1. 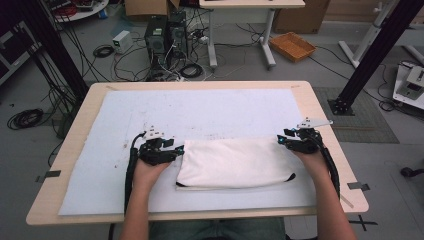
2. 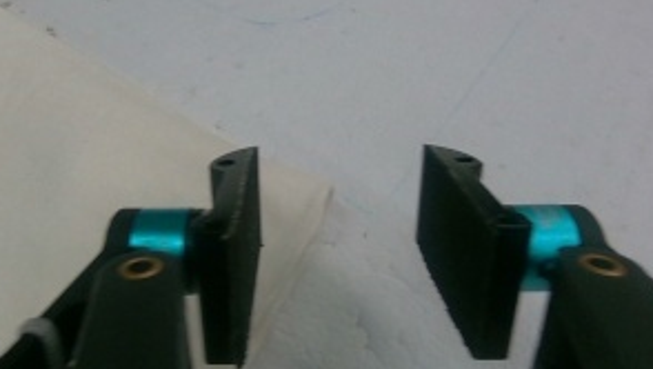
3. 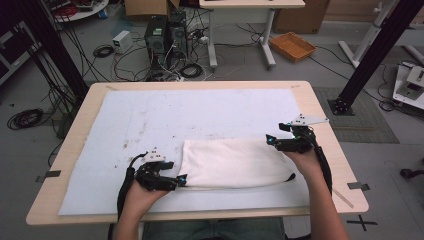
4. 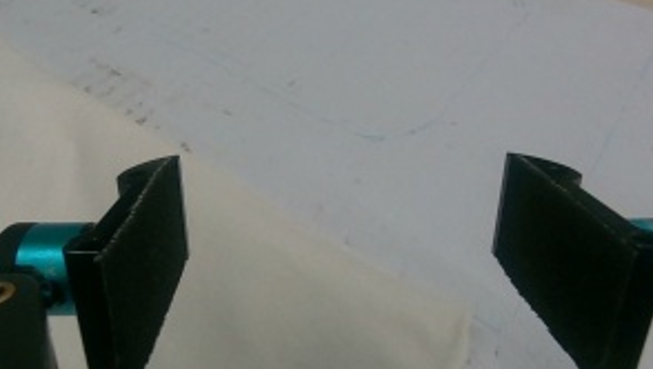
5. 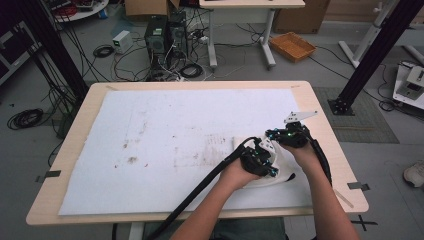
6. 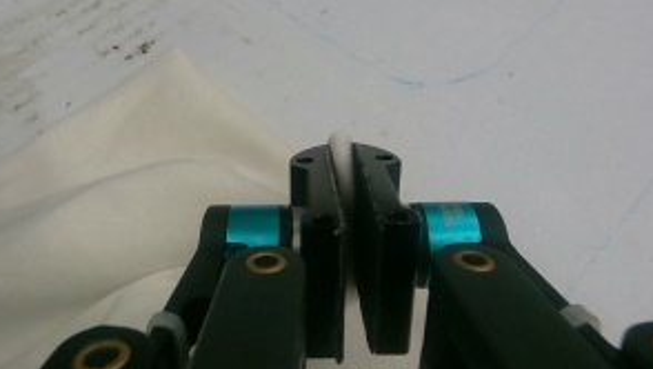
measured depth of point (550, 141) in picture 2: 7.1 inches.
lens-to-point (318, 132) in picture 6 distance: 7.3 inches.
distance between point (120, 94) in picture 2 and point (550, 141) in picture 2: 6.3 inches.
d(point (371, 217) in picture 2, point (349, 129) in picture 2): 1.5 inches.
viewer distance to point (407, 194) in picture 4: 8.4 inches.
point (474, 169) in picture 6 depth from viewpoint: 6.9 inches.
